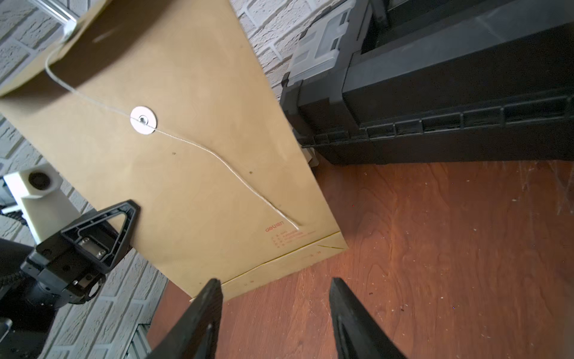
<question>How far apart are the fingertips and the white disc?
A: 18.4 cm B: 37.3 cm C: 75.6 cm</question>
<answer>A</answer>
